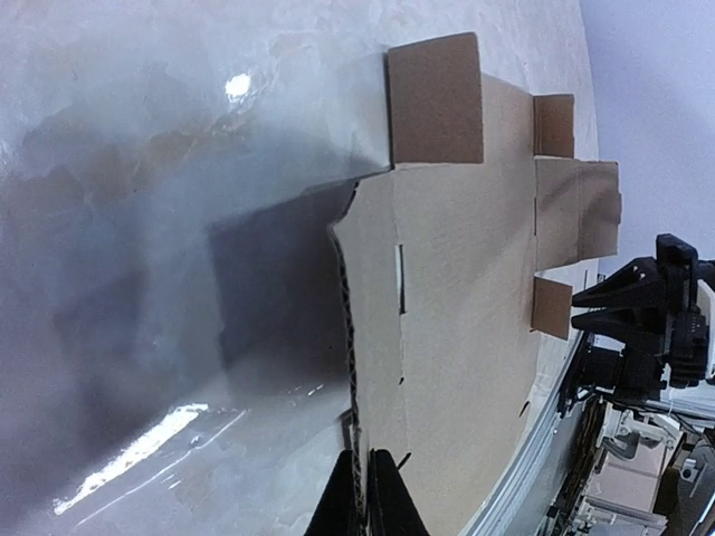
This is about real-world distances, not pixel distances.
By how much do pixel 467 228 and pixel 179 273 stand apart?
145 mm

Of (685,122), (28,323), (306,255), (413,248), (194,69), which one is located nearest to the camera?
(28,323)

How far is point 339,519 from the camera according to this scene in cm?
6.3

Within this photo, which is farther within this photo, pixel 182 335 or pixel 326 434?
pixel 326 434

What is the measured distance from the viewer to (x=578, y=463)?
0.781m

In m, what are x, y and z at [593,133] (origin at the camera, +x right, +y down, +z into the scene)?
(0.338, -0.194, 0.476)

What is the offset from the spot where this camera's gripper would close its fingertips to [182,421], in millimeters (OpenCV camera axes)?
(-52, -7, 6)

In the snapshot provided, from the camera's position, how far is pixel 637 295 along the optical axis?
24.5cm

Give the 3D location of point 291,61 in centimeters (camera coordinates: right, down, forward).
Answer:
(-2.1, -6.5, 11.1)

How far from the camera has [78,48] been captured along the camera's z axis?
65mm

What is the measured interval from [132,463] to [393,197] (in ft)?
0.417

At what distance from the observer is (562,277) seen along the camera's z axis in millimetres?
392

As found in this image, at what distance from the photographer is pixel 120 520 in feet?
0.277

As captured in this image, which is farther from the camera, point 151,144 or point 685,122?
point 685,122

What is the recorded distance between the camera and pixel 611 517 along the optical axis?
7.561ft

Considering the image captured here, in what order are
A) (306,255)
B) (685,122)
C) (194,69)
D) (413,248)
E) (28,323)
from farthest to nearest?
1. (685,122)
2. (413,248)
3. (306,255)
4. (194,69)
5. (28,323)

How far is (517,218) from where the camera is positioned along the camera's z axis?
248 millimetres

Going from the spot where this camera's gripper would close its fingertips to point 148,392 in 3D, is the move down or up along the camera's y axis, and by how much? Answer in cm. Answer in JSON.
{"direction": "up", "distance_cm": 1.8}

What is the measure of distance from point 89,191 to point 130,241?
0.016 m

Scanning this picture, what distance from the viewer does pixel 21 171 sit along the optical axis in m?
0.062

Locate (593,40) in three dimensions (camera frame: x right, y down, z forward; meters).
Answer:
(0.366, -0.355, 0.467)

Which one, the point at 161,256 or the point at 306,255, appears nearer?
the point at 161,256

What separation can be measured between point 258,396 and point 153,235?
0.200 feet

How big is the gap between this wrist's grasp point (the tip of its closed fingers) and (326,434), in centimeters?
5.5

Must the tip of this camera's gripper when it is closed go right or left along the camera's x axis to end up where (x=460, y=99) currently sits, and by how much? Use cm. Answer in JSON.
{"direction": "right", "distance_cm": 3.5}

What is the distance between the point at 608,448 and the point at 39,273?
6.271ft

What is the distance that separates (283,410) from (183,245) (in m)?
0.066
